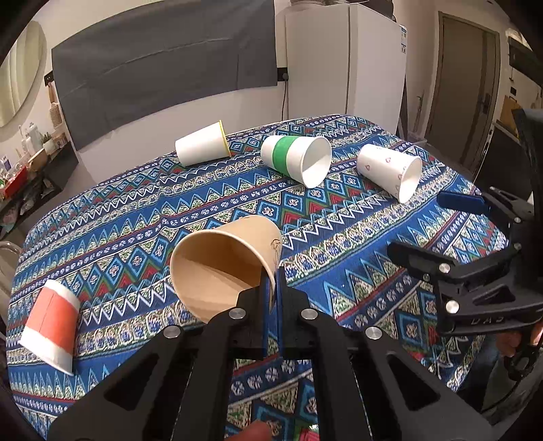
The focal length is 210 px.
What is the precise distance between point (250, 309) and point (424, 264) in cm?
10.3

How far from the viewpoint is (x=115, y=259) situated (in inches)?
8.35

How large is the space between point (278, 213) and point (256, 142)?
0.749 ft

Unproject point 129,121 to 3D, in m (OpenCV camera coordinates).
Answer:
(-0.683, -0.480, 0.758)

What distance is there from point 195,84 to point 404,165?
100.2 centimetres

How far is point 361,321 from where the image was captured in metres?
0.16

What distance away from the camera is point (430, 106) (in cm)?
179.7

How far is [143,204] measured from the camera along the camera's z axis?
0.29 meters

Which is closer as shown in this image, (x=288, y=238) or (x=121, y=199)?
(x=288, y=238)

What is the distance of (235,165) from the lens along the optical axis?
1.139 feet

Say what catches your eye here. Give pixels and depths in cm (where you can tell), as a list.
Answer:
- patterned tablecloth (339, 258): 21.0 cm
- brown paper cup (224, 265)

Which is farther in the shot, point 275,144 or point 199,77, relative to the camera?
point 199,77

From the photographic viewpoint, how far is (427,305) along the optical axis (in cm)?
15.7

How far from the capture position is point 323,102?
908 millimetres

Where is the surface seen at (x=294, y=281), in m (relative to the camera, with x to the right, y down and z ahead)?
(0.023, 0.058, 0.194)

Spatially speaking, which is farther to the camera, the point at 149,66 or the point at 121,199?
the point at 149,66

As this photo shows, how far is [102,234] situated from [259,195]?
0.826ft

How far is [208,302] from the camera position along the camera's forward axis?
0.13 metres
